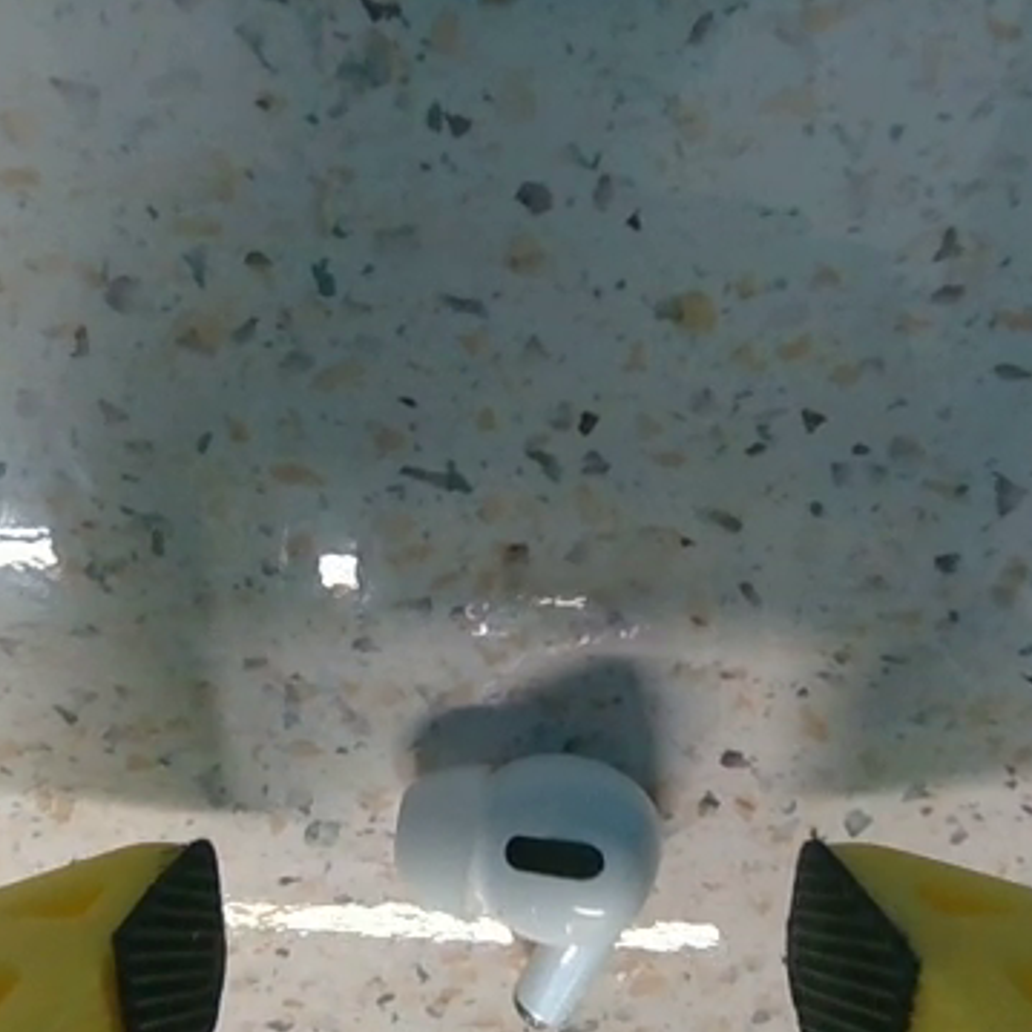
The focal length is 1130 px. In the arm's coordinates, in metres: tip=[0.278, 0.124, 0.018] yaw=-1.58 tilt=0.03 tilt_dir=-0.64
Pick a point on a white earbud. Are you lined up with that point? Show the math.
White earbud: at (527, 852)
Going straight down, the gripper lands at: (503, 898)
Offset right in the picture ≈ 0.002 m
Offset up in the picture ≈ 0.005 m
Picture right, in the arm's axes = (cos(yaw), sin(yaw)) = (cos(-1.58), sin(-1.58)) = (-0.009, -1.000)
Picture up, in the arm's axes = (-sin(yaw), cos(yaw)) = (1.000, -0.009)
Move = offset right × picture right + offset up × picture up = 0.002 × (-0.009, -1.000) + 0.005 × (1.000, -0.009) = (0.005, -0.002) m
Target = tip + move = (0.278, 0.124) + (0.005, -0.002) = (0.283, 0.122) m
Length of the move = √(0.005² + (-0.002)²) = 0.005 m
Lined up (within 0.02 m)? 0.005 < 0.02, so yes
